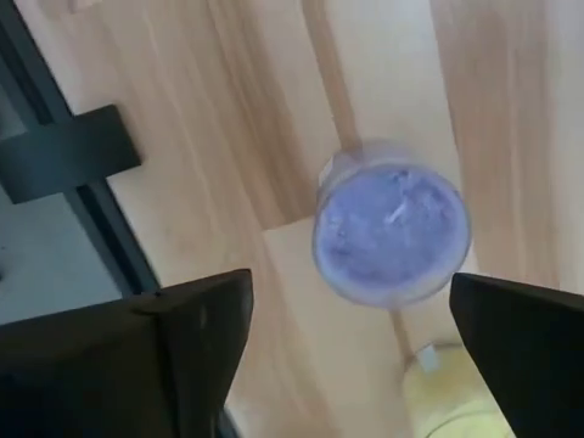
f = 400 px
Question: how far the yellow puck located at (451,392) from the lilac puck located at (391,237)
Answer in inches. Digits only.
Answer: 3.3

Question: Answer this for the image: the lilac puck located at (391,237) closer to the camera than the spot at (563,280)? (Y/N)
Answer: Y.

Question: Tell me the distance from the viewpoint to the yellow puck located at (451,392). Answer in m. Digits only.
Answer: 0.160

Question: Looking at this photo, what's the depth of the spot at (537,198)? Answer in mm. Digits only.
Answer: 160

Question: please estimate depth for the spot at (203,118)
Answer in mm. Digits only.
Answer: 159

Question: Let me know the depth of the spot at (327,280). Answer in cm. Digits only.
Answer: 12.6

